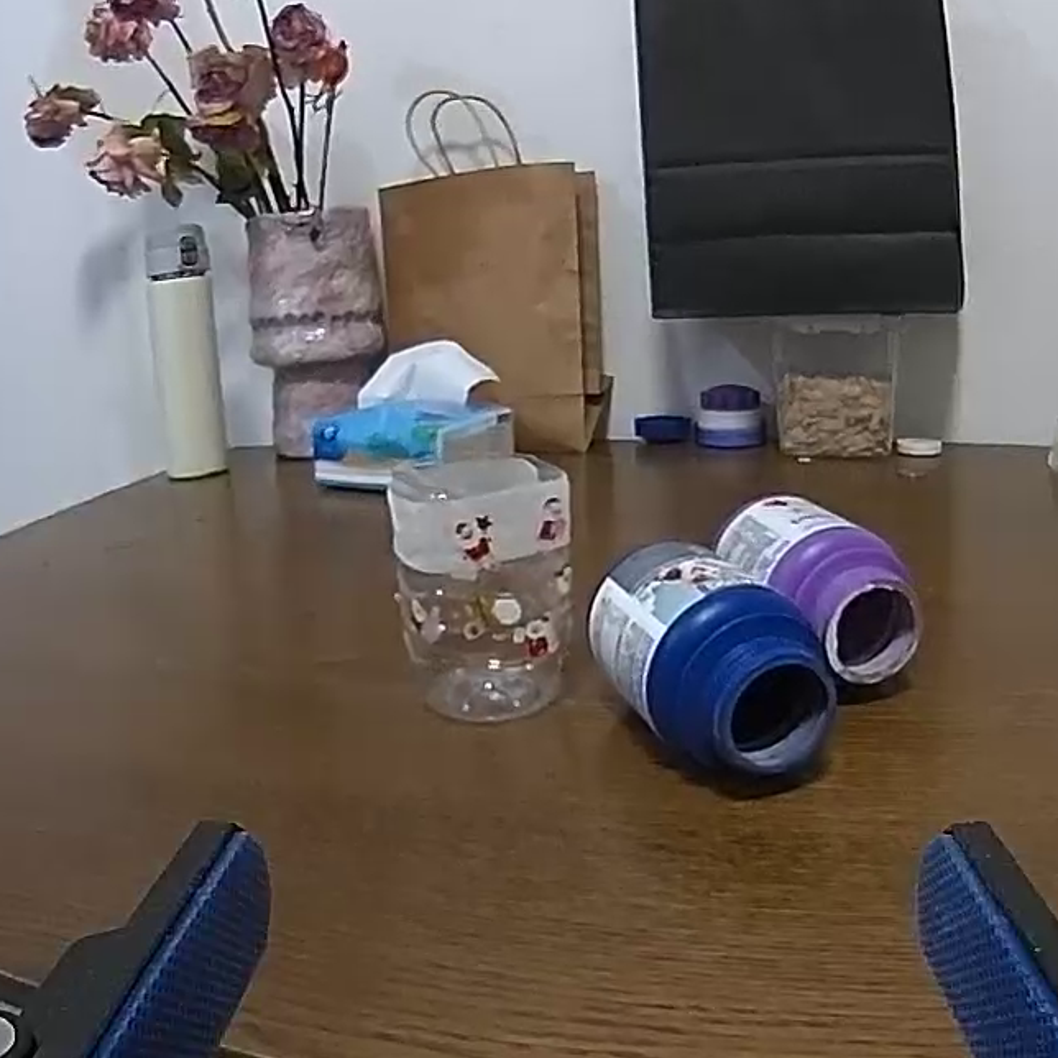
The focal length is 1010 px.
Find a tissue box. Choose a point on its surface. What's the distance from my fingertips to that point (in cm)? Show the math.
Where the fingertips would meet: at (603, 834), depth ≈ 12.9 cm
Tissue box: at (358, 446), depth ≈ 76.7 cm
Forward = object depth - fingertip depth = 76.7 - 12.9 = 63.8 cm
Right of the fingertips ≈ -18.4 cm
Down from the fingertips ≈ -12.2 cm
Distance = √(forward² + right² + down²) = √(63.8² + (-18.4)² + (-12.2)²) = 67.5 cm
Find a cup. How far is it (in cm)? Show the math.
Pixel: (477, 528)
Edge pixels: (398, 596), (570, 583)
Size in pixels = √((570 - 398)² + (596 - 583)²) = 172 px
Physical size ≈ 6.4 cm
Depth = focal length × physical size / size in pixels = 1010 × 6.4 / 172 = 37.6 cm
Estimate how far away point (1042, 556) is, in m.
0.546
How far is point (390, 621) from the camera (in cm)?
49.5
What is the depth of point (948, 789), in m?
0.312
